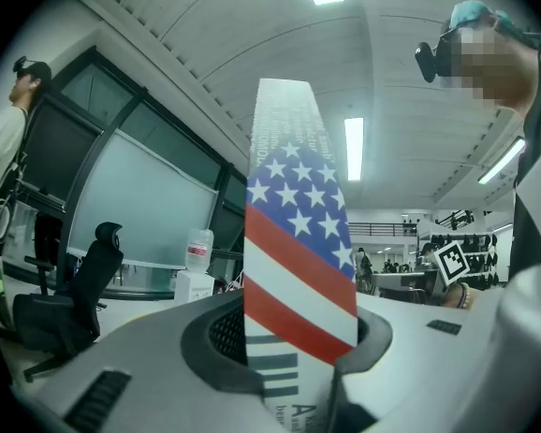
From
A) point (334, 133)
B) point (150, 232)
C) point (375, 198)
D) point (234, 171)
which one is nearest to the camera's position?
point (150, 232)

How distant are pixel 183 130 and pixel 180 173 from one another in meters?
0.593

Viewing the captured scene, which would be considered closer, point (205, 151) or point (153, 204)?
point (153, 204)

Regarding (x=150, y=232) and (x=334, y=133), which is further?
(x=334, y=133)

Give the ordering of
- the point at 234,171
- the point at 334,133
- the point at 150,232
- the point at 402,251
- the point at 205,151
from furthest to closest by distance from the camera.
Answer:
the point at 402,251
the point at 234,171
the point at 205,151
the point at 334,133
the point at 150,232

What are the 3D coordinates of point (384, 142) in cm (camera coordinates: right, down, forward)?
(157.4, -105.5, 150.7)

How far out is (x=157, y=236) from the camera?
1.429 m

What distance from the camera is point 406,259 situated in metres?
5.460

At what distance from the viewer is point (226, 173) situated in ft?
7.413

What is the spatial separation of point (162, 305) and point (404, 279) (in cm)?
200.8

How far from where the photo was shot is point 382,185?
7.976ft

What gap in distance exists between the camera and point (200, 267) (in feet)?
4.365

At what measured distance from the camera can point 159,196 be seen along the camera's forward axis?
1433 millimetres

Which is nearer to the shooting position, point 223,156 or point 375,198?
point 223,156

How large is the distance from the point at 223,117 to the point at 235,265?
2.495 m

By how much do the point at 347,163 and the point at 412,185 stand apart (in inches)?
75.15

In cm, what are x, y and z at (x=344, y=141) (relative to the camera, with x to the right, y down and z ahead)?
(105.6, -109.2, 175.1)

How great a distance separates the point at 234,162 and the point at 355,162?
1.855 m

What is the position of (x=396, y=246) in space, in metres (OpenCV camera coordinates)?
(6.800, 1.631, 5.961)

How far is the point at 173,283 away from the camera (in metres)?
1.620

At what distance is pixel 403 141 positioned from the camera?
1346 mm

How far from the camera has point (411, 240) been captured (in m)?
5.749

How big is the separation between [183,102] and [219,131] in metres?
0.591
